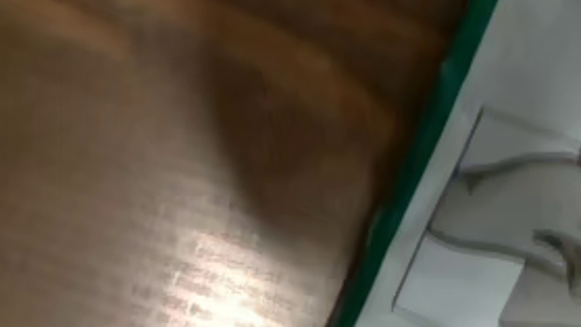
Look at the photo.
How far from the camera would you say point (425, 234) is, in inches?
Approximately 5 inches.
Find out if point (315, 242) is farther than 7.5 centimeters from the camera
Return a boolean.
True
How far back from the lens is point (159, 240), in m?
Approximately 0.14 meters.
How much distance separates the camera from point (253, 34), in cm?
Approximately 13 centimeters.
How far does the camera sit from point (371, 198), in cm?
Approximately 13 centimeters.
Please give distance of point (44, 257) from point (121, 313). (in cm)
Approximately 2 centimeters.
